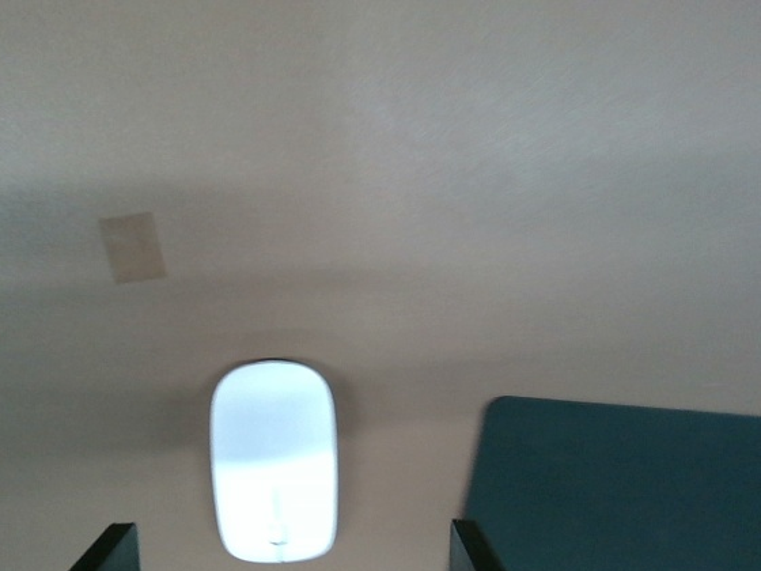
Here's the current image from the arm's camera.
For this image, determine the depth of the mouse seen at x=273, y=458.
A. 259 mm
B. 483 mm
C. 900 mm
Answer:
A
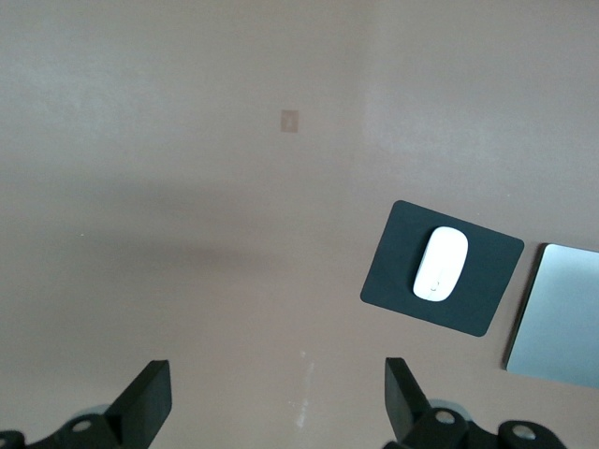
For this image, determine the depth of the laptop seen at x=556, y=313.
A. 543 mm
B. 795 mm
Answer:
A
